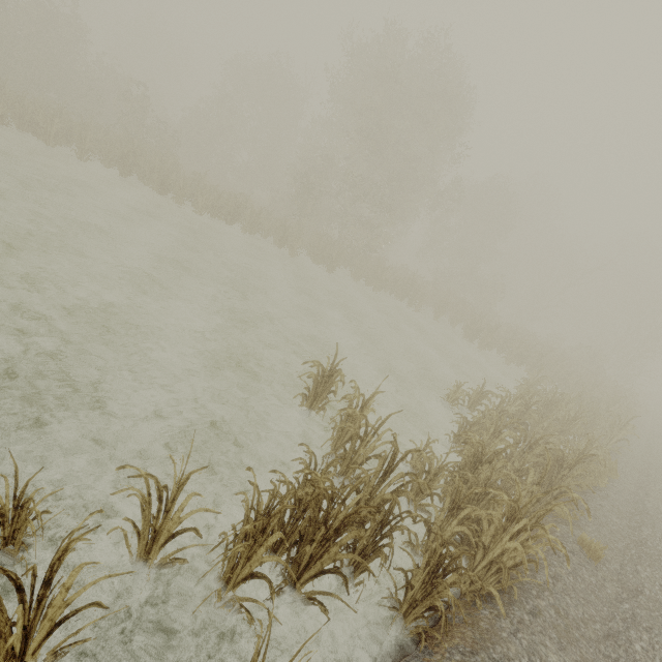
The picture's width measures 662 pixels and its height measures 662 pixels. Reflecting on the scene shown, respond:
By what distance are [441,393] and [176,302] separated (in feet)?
29.2

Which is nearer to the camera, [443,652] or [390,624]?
[443,652]

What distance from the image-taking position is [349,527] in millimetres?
3709

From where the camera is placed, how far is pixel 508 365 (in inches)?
766

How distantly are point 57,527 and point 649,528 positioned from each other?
33.9 feet

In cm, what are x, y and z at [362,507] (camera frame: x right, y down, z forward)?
(28, 157, 295)

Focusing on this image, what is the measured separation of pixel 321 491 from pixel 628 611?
4805 mm

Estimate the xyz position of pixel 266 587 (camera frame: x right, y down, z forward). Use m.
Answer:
(-0.73, 2.89, 3.73)

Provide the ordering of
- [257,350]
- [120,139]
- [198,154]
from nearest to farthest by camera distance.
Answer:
[257,350]
[120,139]
[198,154]

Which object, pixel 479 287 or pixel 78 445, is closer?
pixel 78 445

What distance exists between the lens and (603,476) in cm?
845

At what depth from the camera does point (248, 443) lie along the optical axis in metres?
5.52

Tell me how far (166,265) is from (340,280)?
1117 cm

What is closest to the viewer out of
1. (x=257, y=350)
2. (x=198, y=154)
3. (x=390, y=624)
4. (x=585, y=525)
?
(x=390, y=624)

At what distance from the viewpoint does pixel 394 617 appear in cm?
372

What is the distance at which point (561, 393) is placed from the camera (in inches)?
478

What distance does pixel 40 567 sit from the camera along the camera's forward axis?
3045mm

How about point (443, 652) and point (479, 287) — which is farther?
point (479, 287)

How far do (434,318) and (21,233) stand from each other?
19.8 metres

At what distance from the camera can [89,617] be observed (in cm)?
290
